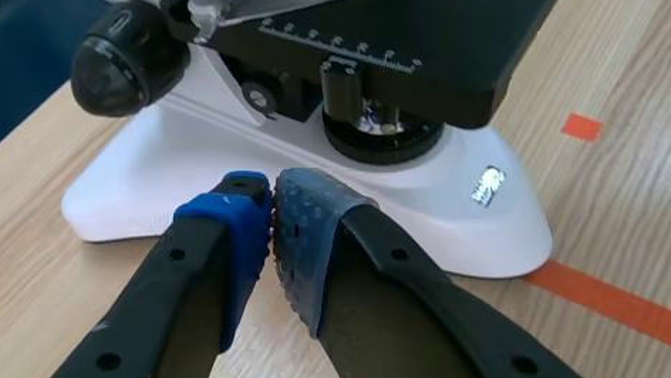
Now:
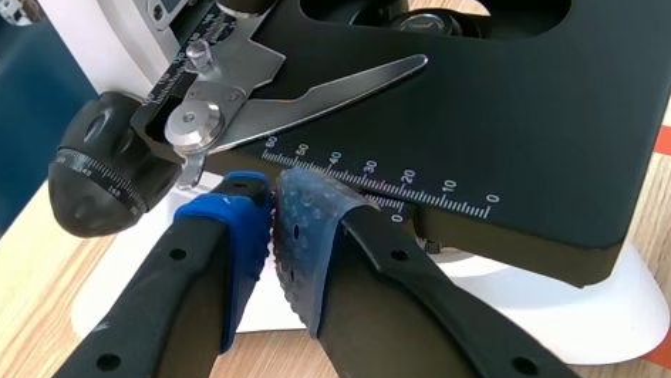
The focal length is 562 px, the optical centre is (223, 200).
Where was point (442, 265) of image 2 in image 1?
[382, 175]
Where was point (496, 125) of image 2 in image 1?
[428, 22]
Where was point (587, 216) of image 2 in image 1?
[476, 76]
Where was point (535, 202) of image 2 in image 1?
[444, 66]
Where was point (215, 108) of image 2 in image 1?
out of view
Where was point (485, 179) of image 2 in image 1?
[414, 52]
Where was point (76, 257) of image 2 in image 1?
[66, 167]
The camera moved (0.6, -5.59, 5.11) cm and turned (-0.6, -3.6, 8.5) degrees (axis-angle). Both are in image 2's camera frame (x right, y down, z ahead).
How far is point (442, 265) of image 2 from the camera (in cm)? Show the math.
Match in image 1: (382, 175)
Lens distortion: small
With the camera's turn undone = (382, 175) rotated by (0.6, 3.6, -8.5) degrees = (415, 142)
Shift in y = 142 - 265 = -123 px
Pixels from centre = 142 - 200 = -58 px
Depth = (focal length * move down - pixels from centre * move ahead) / shift = (562 * (-5.59) - (-58) * 5.11) / (-123) = (-3141.58 - (-296.38)) / (-123) = -2845.2 / (-123) = 23.1 cm
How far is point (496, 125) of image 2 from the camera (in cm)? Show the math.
Match in image 1: (428, 22)
Lens distortion: small
With the camera's turn undone = (428, 22) rotated by (0.6, 3.6, -8.5) degrees = (440, -21)
Shift in y = -21 - 125 = -146 px
Pixels from centre = -21 - 200 = -221 px
Depth = (focal length * move down - pixels from centre * move ahead) / shift = (562 * (-5.59) - (-221) * 5.11) / (-146) = (-3141.58 - (-1129.31)) / (-146) = -2012.27 / (-146) = 13.8 cm
